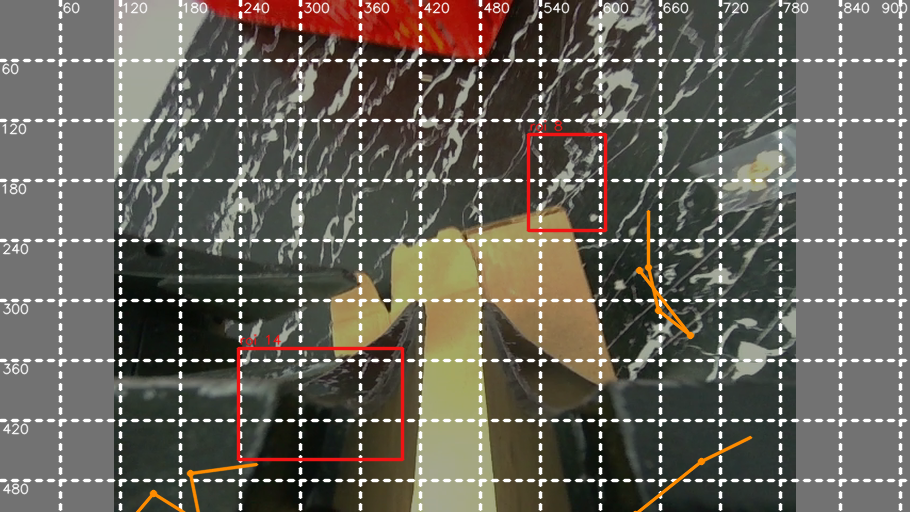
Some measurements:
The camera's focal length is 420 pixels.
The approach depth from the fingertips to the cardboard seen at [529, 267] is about 4.1 cm.
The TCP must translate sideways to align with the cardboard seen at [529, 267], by 3.5 cm right.
